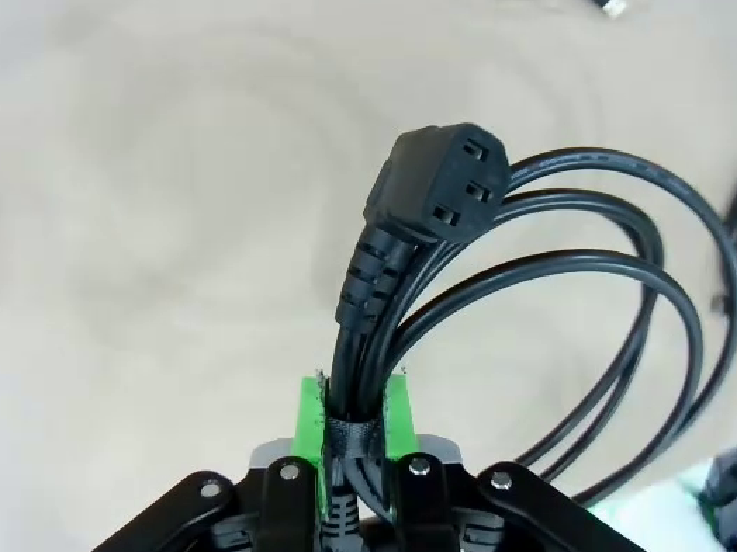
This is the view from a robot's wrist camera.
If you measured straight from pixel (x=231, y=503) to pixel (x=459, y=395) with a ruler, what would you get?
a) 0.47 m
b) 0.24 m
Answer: b) 0.24 m
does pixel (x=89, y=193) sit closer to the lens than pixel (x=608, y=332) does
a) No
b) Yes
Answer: b) Yes
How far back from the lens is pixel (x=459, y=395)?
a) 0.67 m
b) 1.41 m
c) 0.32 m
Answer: c) 0.32 m
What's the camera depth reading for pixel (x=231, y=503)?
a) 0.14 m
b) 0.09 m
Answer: b) 0.09 m
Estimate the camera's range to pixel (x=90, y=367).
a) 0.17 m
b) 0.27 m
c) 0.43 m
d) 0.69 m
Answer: b) 0.27 m
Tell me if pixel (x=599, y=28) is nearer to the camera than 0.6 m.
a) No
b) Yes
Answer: b) Yes
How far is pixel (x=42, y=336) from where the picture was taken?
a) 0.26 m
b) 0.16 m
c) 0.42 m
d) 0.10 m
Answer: a) 0.26 m
